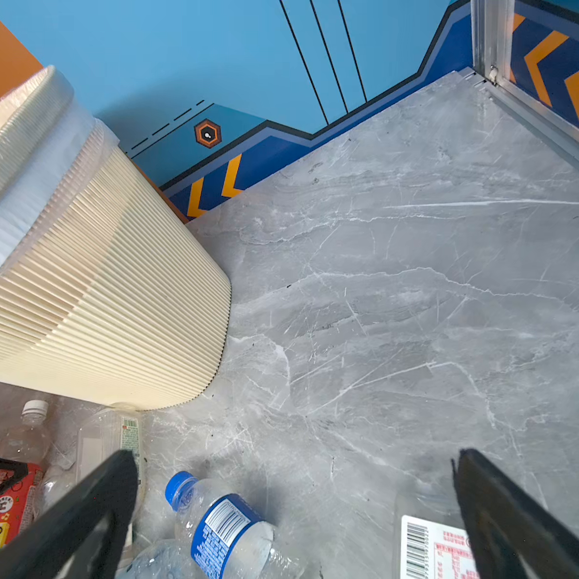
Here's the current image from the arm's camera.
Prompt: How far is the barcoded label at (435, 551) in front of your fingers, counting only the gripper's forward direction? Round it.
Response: Something like 5 cm.

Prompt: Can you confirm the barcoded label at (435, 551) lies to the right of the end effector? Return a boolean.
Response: True

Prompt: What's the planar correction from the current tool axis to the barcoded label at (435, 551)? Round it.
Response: You'd move 9 cm to the right and 16 cm down.

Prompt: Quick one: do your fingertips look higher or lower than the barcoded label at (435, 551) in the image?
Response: In the image, the fingertips appear higher than the barcoded label at (435, 551).

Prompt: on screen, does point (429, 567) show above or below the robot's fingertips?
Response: In the shot, point (429, 567) is below the robot's fingertips.

